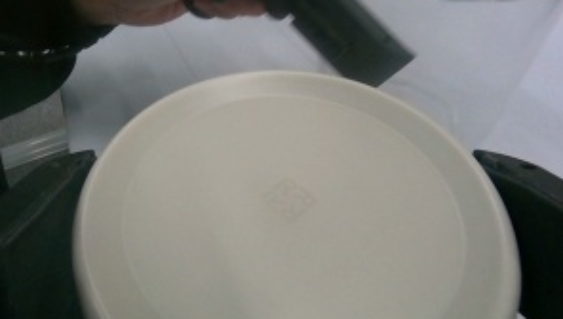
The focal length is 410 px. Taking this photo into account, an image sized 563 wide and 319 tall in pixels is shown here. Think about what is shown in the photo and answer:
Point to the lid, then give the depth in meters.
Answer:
(297, 232), 0.072 meters

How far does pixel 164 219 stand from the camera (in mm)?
72

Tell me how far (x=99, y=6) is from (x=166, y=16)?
0.037 metres

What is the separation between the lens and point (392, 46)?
0.142 metres

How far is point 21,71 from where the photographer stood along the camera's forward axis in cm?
24.6

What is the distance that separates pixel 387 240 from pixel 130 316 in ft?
0.142

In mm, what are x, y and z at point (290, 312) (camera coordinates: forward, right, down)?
(64, 1, 23)

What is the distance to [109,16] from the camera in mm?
229

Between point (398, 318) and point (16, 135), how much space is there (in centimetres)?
150.0

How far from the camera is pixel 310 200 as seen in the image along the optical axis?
7.6cm

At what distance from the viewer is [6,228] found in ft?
0.196

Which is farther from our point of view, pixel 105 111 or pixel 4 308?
pixel 105 111

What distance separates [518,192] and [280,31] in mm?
323

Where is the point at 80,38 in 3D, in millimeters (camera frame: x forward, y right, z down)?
(239, -122, -74)

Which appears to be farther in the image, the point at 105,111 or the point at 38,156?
the point at 38,156

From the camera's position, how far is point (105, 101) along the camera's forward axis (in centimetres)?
31.3

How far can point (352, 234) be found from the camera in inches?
2.87

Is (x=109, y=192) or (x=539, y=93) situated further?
(x=539, y=93)
